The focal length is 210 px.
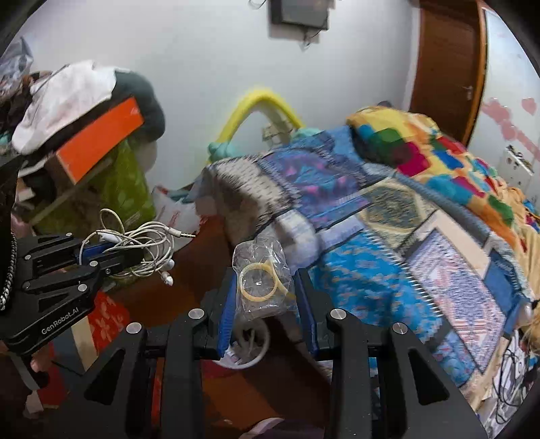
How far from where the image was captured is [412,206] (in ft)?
1.398

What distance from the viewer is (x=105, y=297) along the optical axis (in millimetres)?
559

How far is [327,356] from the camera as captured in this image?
0.065m

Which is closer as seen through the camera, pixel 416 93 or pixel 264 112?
pixel 264 112

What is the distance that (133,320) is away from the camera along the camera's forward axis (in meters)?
0.690

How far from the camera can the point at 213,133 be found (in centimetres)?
104.3

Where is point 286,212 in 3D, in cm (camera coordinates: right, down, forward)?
(4.2, -2.1, 39.0)

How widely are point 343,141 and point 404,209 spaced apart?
1.338 ft

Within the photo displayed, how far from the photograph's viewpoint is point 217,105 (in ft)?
3.111

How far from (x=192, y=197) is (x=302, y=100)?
1091 millimetres

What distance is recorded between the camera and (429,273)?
0.979 feet

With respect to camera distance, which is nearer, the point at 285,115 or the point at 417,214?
the point at 417,214

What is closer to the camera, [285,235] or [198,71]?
[285,235]

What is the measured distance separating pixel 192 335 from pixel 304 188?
0.382 metres

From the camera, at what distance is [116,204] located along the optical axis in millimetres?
510

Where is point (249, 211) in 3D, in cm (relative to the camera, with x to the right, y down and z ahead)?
(-2.9, -2.4, 42.9)

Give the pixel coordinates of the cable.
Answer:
(142, 240)

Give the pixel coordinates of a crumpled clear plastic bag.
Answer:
(260, 280)

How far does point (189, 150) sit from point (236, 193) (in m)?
0.743
